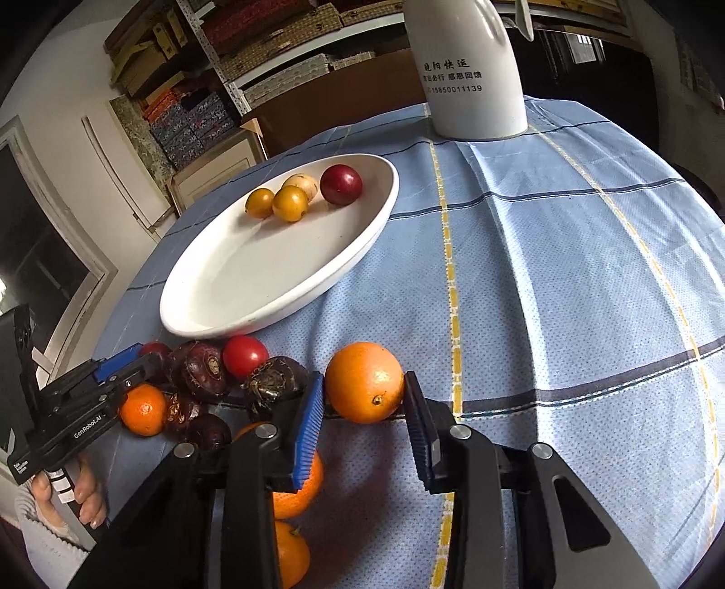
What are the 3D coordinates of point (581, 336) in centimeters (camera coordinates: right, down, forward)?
(11.2, 1.4, 11.2)

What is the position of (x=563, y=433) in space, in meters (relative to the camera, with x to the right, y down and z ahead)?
(0.087, 0.054, 0.090)

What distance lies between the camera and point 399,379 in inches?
4.50

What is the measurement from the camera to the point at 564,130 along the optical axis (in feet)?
0.794

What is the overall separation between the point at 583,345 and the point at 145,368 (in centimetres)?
29.1

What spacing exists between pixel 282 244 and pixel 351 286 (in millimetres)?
101

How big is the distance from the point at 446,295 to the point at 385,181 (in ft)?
0.392

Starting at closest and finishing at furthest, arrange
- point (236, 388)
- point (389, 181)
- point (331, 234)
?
point (236, 388) < point (389, 181) < point (331, 234)

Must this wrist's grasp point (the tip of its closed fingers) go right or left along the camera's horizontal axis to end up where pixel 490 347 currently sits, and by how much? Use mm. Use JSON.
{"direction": "right", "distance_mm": 63}

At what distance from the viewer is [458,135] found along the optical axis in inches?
11.76

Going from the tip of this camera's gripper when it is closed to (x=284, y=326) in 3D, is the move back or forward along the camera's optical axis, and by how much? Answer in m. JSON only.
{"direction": "forward", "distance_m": 0.062}

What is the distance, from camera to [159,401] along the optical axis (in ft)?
0.538

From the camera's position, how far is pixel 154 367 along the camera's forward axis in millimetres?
174

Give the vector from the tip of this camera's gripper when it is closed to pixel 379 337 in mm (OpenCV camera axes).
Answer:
(7, -20, 31)

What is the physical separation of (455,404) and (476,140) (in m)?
0.325

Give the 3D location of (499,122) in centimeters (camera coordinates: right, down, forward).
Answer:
(16.6, -23.0, 25.9)

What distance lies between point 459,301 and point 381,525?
125 mm

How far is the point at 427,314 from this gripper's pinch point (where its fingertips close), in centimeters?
5.6

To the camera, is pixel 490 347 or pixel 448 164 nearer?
pixel 490 347

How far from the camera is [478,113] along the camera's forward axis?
10.14 inches

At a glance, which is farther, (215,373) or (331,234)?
(331,234)

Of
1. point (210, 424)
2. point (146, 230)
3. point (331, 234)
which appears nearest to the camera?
point (210, 424)

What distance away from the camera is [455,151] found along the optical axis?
28.1cm

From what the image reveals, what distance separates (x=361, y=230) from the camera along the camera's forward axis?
215mm

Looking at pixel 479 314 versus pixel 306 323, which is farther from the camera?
pixel 306 323

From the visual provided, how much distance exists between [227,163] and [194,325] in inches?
47.31

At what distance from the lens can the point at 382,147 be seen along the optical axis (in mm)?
362
